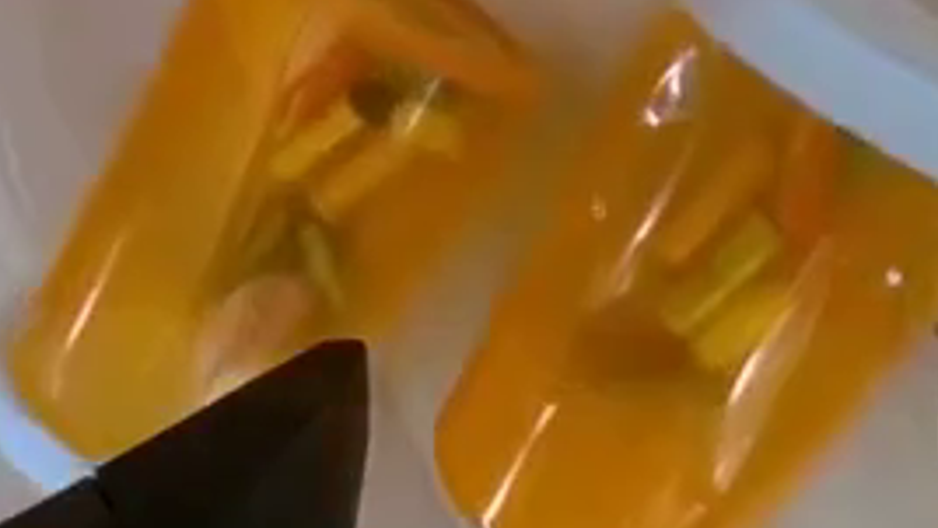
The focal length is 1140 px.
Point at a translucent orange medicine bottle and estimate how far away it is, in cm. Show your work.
Location: (341, 92)
Edges: (119, 142), (407, 294)
Size in pixels = sqrt((407 - 119)**2 + (294 - 142)**2) = 326 px
Actual size ~ 4.0 cm
Depth = focal length * actual size / size in pixels = 1140 * 4.0 / 326 = 14.0 cm
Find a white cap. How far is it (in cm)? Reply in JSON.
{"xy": [852, 85], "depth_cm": 10.5}
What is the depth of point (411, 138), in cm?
13.6
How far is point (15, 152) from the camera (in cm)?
18.6
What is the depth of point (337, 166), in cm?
13.3
